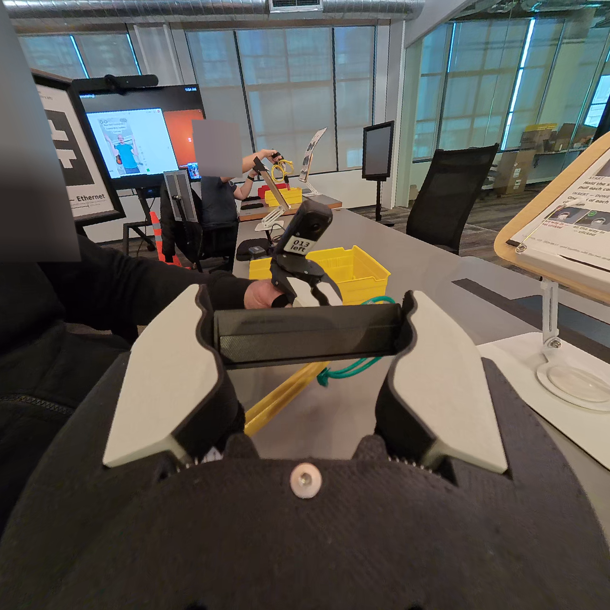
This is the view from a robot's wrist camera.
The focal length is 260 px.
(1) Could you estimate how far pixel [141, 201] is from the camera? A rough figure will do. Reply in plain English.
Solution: The distance from the camera to pixel [141, 201] is 312 cm.
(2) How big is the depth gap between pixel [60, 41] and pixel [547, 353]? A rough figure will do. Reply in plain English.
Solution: Compared with pixel [547, 353], pixel [60, 41] is farther from the lens by 306 cm.
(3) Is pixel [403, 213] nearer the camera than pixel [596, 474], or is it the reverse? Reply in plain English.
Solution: Of pixel [403, 213] and pixel [596, 474], the camera is closer to pixel [596, 474].
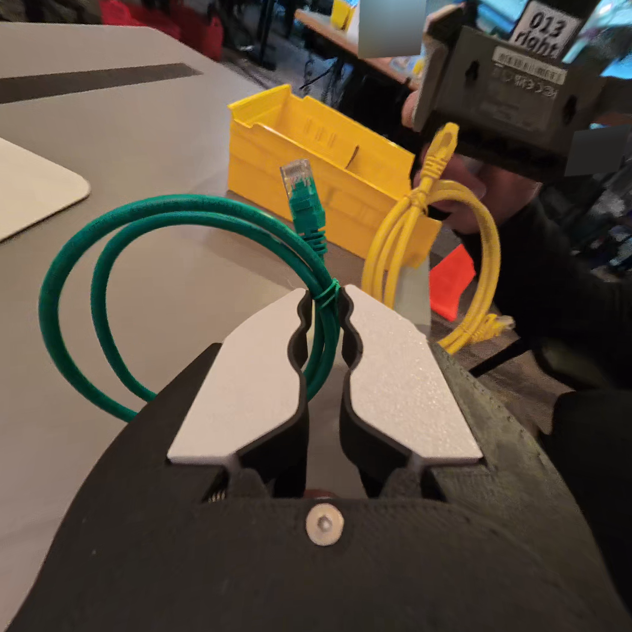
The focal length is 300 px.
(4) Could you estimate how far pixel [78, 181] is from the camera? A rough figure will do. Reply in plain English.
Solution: The distance from the camera to pixel [78, 181] is 32 cm.
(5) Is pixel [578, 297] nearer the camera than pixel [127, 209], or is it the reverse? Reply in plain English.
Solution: Of pixel [578, 297] and pixel [127, 209], the camera is closer to pixel [127, 209].
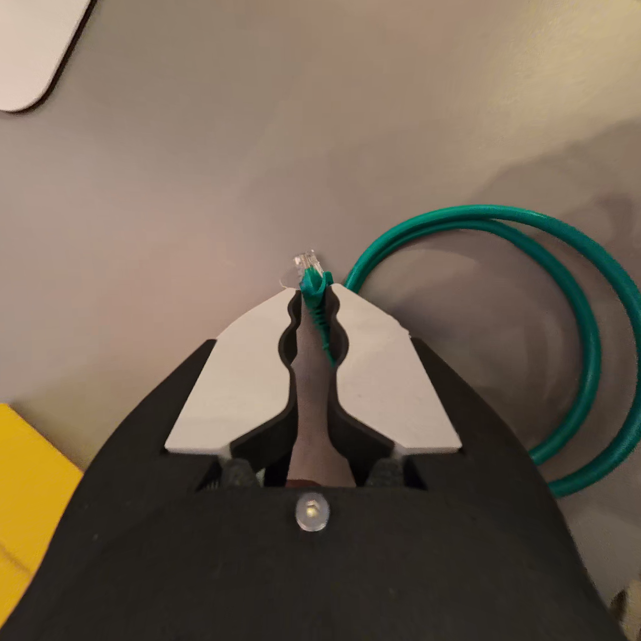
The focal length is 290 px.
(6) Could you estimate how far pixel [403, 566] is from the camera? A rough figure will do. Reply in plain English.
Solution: The distance from the camera to pixel [403, 566] is 4 cm.
